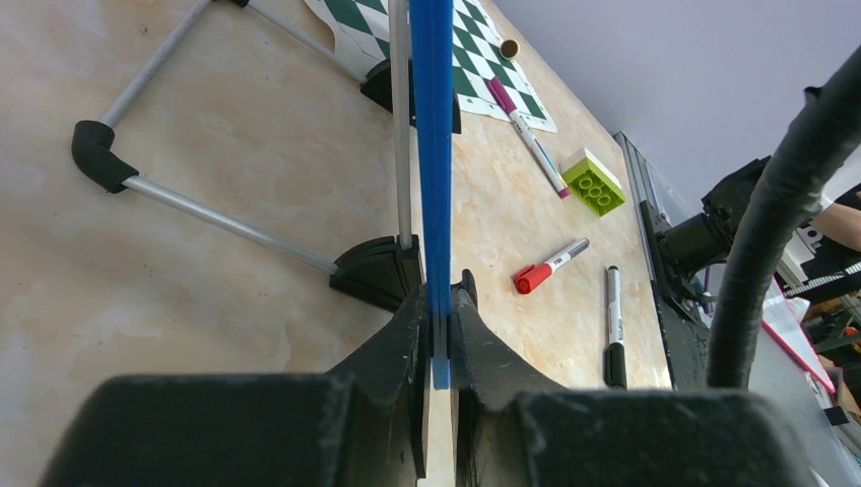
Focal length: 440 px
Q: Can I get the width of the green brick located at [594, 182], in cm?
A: Best guess: 4.1 centimetres.
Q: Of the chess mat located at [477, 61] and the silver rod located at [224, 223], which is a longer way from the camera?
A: That would be the chess mat.
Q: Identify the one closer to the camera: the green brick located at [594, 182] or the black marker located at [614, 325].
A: It looks like the black marker is nearer.
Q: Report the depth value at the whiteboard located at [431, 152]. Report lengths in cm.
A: I'd estimate 7.8 centimetres.
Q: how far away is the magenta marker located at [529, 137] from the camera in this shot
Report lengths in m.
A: Estimated at 0.437 metres.
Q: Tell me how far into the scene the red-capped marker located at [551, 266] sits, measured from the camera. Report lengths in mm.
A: About 323 millimetres.
